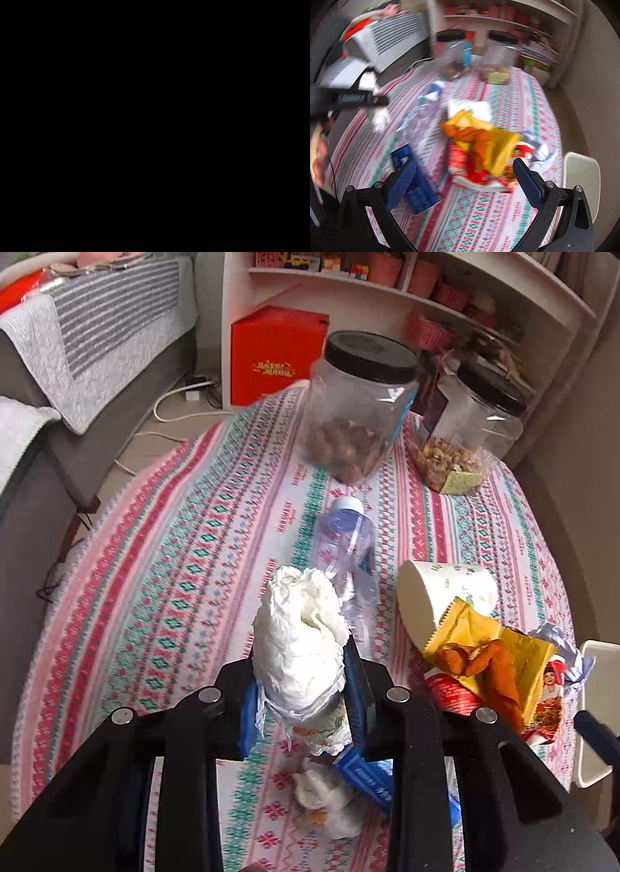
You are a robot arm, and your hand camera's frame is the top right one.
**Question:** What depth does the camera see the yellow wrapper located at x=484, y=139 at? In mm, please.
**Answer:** Looking through the camera, the yellow wrapper located at x=484, y=139 is about 191 mm away.

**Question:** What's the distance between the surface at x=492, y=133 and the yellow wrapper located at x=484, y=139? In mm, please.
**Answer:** In the real scene, the surface at x=492, y=133 and the yellow wrapper located at x=484, y=139 are separated by 22 mm, point to point.

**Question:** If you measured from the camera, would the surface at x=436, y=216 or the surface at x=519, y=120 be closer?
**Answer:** Comparing the surface at x=436, y=216 and the surface at x=519, y=120, the smaller distance from the camera belongs to the surface at x=436, y=216.

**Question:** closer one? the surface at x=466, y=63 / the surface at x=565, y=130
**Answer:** Measured from the camera, the closer of the surface at x=466, y=63 and the surface at x=565, y=130 is the surface at x=466, y=63.

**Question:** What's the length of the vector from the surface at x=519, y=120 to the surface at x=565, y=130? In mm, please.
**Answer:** Straight-line distance, the surface at x=519, y=120 to the surface at x=565, y=130: 610 mm.

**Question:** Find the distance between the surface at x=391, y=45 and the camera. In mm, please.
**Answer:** From the lens, the surface at x=391, y=45 is about 526 mm away.

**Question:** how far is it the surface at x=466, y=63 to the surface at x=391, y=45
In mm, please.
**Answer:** A straight line from the surface at x=466, y=63 to the surface at x=391, y=45 would be 614 mm long.

